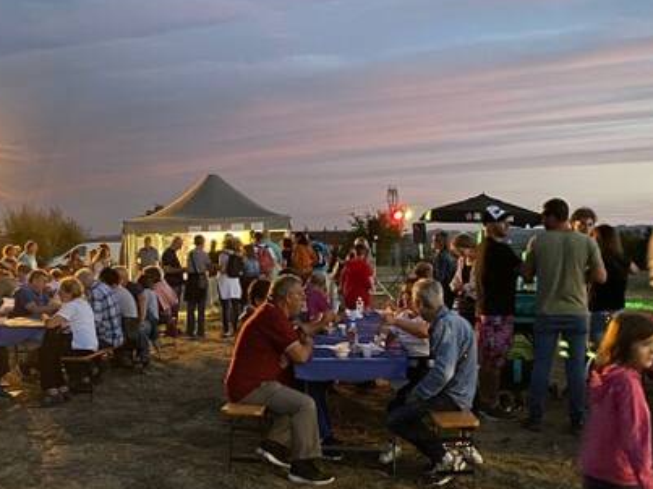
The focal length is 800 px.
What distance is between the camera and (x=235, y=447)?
593 cm

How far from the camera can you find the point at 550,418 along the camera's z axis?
694 centimetres

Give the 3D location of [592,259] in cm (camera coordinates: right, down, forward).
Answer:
(206, 12, 643)

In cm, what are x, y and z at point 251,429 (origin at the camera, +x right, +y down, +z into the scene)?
(-60, 149, 633)

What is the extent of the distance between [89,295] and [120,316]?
57cm

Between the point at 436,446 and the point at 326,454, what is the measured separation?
0.80m

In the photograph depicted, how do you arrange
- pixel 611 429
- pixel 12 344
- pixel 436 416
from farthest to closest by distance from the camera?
pixel 12 344 → pixel 436 416 → pixel 611 429

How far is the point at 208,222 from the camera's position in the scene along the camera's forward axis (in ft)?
57.2

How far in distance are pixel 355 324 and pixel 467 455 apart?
7.20ft

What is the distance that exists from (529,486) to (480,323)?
200cm

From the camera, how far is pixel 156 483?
16.6ft

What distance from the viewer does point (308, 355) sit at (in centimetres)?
510

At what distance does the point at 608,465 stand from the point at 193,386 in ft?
18.6

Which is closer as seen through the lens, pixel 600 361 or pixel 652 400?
pixel 600 361

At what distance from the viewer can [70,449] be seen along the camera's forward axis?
581 cm

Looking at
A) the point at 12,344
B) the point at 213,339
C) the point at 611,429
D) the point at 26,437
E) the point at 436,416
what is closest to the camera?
the point at 611,429

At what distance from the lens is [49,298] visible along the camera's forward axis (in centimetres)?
901

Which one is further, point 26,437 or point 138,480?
point 26,437

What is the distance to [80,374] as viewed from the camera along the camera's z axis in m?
7.56

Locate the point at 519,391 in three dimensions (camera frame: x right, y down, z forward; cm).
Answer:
(175, 134, 745)

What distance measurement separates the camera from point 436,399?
202 inches

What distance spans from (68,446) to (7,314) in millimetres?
3506

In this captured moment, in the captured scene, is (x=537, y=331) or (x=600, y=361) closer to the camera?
(x=600, y=361)
